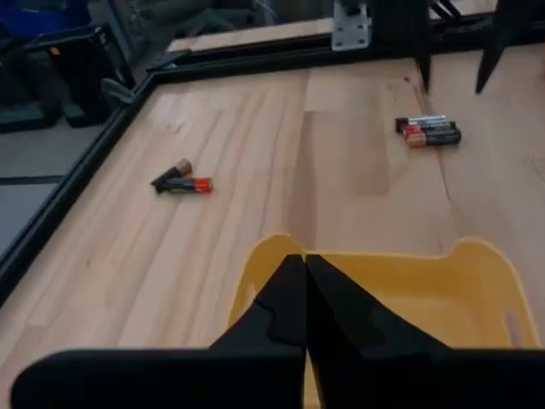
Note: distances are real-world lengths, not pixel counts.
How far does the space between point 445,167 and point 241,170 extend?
0.667 ft

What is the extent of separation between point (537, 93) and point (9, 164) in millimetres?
2633

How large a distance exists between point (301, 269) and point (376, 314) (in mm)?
27

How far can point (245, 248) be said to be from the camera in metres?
0.322

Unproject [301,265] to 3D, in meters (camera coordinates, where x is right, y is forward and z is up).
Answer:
(0.007, 0.095, -0.016)

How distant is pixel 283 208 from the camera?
0.347 m

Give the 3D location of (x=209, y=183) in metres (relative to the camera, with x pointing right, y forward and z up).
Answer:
(-0.065, 0.381, 0.022)

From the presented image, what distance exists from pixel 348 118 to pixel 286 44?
0.215 m

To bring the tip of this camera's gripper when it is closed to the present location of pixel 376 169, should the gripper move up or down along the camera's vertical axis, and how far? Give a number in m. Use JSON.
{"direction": "up", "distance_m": 0.054}

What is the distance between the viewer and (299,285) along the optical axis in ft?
0.269

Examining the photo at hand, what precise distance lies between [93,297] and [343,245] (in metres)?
0.218

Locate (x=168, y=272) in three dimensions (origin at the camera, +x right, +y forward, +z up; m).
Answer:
(-0.091, 0.318, -0.059)

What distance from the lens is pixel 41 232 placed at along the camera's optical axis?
1.229 ft

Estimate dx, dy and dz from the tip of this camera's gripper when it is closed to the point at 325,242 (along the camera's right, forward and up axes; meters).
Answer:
(0.036, 0.200, -0.012)

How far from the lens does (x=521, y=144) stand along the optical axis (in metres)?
0.349

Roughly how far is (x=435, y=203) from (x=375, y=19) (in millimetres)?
313

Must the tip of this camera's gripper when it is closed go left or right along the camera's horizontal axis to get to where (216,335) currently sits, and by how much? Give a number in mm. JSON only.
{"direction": "left", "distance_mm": 50}

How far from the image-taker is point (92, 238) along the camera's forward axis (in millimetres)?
367

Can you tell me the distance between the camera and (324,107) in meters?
0.459

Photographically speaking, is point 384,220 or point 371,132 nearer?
point 384,220

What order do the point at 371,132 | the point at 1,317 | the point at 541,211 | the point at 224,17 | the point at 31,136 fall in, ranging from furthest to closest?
the point at 224,17 > the point at 31,136 > the point at 371,132 > the point at 1,317 > the point at 541,211

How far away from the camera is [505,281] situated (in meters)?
0.202

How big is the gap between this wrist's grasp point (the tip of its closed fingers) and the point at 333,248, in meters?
0.200

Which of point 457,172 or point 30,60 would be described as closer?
point 457,172

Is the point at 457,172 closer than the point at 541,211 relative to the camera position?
No

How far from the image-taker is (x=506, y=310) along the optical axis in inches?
7.91

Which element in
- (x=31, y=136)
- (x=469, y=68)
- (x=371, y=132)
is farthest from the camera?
(x=31, y=136)
